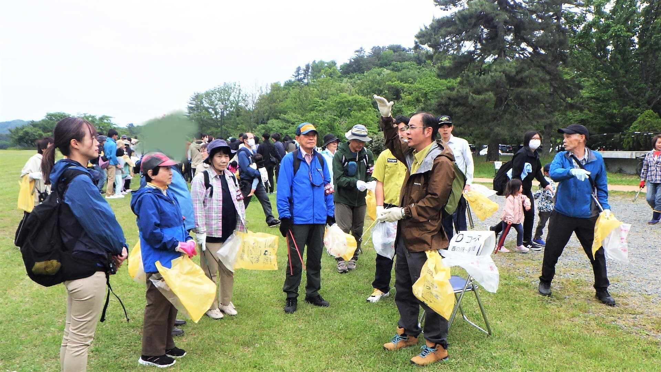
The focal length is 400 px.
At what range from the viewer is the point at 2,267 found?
5.90m

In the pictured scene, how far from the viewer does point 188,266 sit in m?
3.35

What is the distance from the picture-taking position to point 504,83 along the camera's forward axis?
22328 mm

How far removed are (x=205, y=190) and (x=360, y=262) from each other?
316cm

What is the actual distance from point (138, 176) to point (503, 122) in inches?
782

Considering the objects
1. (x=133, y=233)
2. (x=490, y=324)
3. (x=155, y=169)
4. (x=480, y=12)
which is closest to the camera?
(x=155, y=169)

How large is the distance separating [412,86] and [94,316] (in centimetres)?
3535

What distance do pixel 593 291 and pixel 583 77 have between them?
94.1 ft

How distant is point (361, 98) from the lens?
34.8 metres

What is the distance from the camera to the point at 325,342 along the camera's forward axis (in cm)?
391

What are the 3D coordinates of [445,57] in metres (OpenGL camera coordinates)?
(6.78, 7.57, -23.83)

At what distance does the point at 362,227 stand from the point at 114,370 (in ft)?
12.7

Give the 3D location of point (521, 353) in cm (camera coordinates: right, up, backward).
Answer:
(173, -152, -366)

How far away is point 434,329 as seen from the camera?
3.50 m

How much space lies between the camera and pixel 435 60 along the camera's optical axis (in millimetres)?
24312

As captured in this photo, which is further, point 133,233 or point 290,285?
point 133,233

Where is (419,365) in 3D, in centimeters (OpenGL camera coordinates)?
(76, -154, -345)

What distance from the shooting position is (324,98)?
1774 inches

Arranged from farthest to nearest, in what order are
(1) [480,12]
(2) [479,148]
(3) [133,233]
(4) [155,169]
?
1. (2) [479,148]
2. (1) [480,12]
3. (3) [133,233]
4. (4) [155,169]

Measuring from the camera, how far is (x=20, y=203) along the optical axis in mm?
5805

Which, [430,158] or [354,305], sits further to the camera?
[354,305]

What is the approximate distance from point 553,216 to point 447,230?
1.35 m
